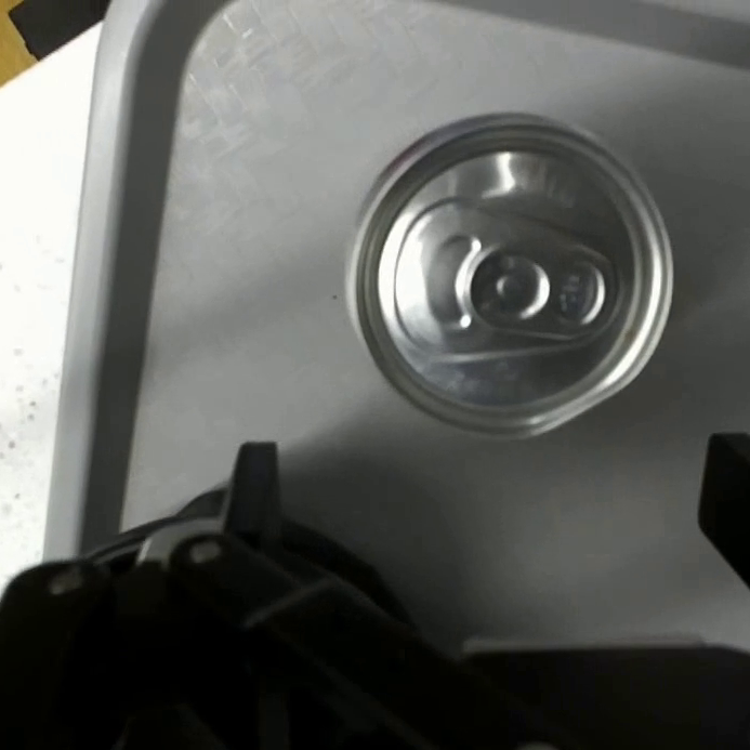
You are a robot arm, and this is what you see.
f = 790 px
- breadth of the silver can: 2.1 inches
